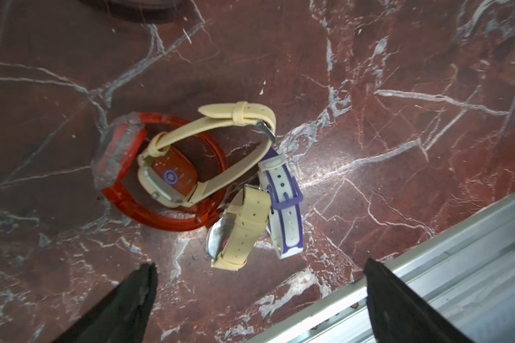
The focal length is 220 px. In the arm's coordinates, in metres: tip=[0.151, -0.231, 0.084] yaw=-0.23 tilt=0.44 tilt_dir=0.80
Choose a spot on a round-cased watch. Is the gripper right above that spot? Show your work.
Round-cased watch: at (244, 220)
Going straight down, the gripper lands at: (247, 238)
Offset right in the picture ≈ -0.002 m
Offset up in the picture ≈ 0.012 m
Picture right, in the arm's axes = (cos(yaw), sin(yaw)) = (cos(-0.23), sin(-0.23)) = (0.974, -0.228)
Picture up, in the arm's axes = (-sin(yaw), cos(yaw)) = (0.228, 0.974)
Move = offset right × picture right + offset up × picture up = -0.002 × (0.974, -0.228) + 0.012 × (0.228, 0.974) = (0.001, 0.012) m
Goal = tip + move = (0.151, -0.231) + (0.001, 0.012) = (0.152, -0.219) m
Distance to move = √(0.001² + 0.012²) = 0.012 m
Lined up (within 0.02 m)? 0.012 < 0.02, so yes
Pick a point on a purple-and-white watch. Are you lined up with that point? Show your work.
Purple-and-white watch: at (282, 210)
Going straight down, the gripper lands at: (247, 238)
Offset right in the picture ≈ 0.022 m
Offset up in the picture ≈ 0.011 m
Picture right, in the arm's axes = (cos(yaw), sin(yaw)) = (cos(-0.23), sin(-0.23)) = (0.974, -0.228)
Picture up, in the arm's axes = (-sin(yaw), cos(yaw)) = (0.228, 0.974)
Move = offset right × picture right + offset up × picture up = 0.022 × (0.974, -0.228) + 0.011 × (0.228, 0.974) = (0.024, 0.006) m
Goal = tip + move = (0.151, -0.231) + (0.024, 0.006) = (0.175, -0.225) m
Distance to move = √(0.024² + 0.006²) = 0.025 m
Lined up (within 0.02 m)? 0.025 ≥ 0.02, so no
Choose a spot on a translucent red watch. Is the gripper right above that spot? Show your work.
Translucent red watch: at (122, 154)
Going straight down, the gripper lands at: (247, 238)
Offset right in the picture ≈ -0.063 m
Offset up in the picture ≈ 0.045 m
Picture right, in the arm's axes = (cos(yaw), sin(yaw)) = (cos(-0.23), sin(-0.23)) = (0.974, -0.228)
Picture up, in the arm's axes = (-sin(yaw), cos(yaw)) = (0.228, 0.974)
Move = offset right × picture right + offset up × picture up = -0.063 × (0.974, -0.228) + 0.045 × (0.228, 0.974) = (-0.051, 0.058) m
Goal = tip + move = (0.151, -0.231) + (-0.051, 0.058) = (0.100, -0.173) m
Distance to move = √((-0.051)² + 0.058²) = 0.077 m
Lined up (within 0.02 m)? 0.077 ≥ 0.02, so no
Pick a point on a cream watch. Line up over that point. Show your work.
Cream watch: at (170, 176)
Going straight down, the gripper lands at: (247, 238)
Offset right in the picture ≈ -0.042 m
Offset up in the picture ≈ 0.030 m
Picture right, in the arm's axes = (cos(yaw), sin(yaw)) = (cos(-0.23), sin(-0.23)) = (0.974, -0.228)
Picture up, in the arm's axes = (-sin(yaw), cos(yaw)) = (0.228, 0.974)
Move = offset right × picture right + offset up × picture up = -0.042 × (0.974, -0.228) + 0.030 × (0.228, 0.974) = (-0.034, 0.039) m
Goal = tip + move = (0.151, -0.231) + (-0.034, 0.039) = (0.117, -0.192) m
Distance to move = √((-0.034)² + 0.039²) = 0.052 m
Lined up before moving (within 0.02 m)? 0.052 ≥ 0.02, so no
